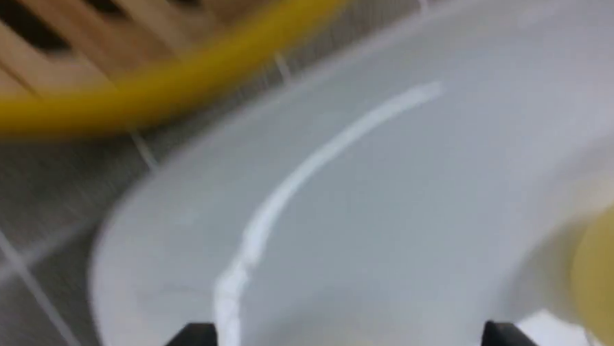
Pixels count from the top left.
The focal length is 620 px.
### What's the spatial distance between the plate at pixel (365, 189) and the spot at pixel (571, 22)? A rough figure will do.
8 cm.

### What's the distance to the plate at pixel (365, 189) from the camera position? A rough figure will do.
20 cm.

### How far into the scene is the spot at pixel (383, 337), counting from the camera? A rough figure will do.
20 cm.

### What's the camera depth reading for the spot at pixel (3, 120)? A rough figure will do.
13 cm.

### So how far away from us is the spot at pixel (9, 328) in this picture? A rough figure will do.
18 cm.

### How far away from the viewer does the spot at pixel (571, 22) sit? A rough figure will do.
20 cm.

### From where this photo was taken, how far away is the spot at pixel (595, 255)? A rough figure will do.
21 cm.

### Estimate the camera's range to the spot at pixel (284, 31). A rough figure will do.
13 cm.

